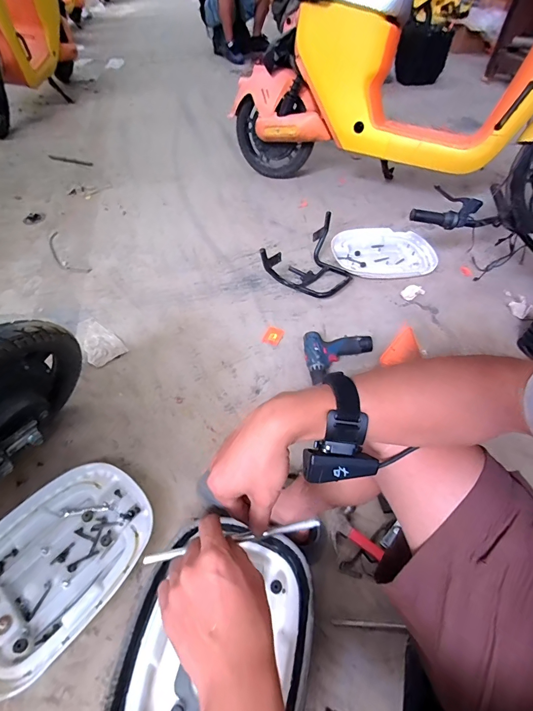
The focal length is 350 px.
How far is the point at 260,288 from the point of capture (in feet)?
3.833

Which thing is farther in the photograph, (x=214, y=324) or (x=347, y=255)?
(x=347, y=255)

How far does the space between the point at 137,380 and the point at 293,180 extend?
4.082 feet

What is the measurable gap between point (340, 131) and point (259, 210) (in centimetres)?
42.6

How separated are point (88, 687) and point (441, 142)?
1741 millimetres

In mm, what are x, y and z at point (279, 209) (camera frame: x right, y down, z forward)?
(54, -611, 1481)

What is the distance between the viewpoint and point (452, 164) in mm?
1306

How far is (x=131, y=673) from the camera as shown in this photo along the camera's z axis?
1.677ft

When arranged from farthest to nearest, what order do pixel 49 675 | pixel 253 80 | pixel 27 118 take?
1. pixel 27 118
2. pixel 253 80
3. pixel 49 675

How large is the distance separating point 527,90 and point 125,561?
1.699 meters

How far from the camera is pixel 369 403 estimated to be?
0.314 meters

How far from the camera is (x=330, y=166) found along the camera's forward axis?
68.63 inches

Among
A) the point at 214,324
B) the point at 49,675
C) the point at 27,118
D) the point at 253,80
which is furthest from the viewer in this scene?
the point at 27,118

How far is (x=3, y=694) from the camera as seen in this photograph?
53.9 centimetres

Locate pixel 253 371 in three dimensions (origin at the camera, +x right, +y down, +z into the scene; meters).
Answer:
(-0.035, 0.043, 0.949)

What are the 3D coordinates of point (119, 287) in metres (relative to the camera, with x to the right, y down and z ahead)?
(-0.485, -0.224, 1.167)

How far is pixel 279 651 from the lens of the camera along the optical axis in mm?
535

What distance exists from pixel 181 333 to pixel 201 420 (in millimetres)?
300

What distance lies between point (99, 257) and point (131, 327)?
0.420 meters

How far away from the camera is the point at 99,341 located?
1018 mm

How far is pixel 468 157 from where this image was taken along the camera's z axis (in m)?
1.285

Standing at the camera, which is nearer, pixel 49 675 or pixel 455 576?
pixel 455 576

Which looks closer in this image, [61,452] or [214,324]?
[61,452]
